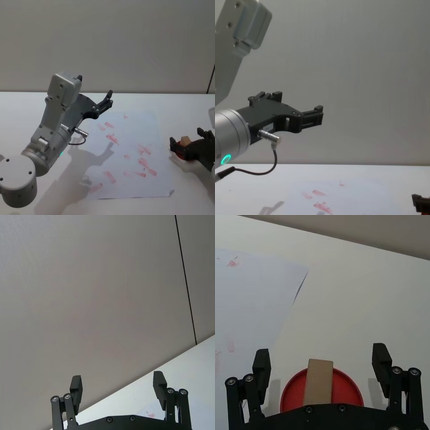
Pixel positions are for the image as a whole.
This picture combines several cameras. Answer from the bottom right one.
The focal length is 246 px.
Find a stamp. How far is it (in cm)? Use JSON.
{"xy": [319, 381], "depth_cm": 16.6}
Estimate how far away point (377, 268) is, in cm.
31.4
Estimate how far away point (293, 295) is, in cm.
27.8
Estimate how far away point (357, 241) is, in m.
0.361
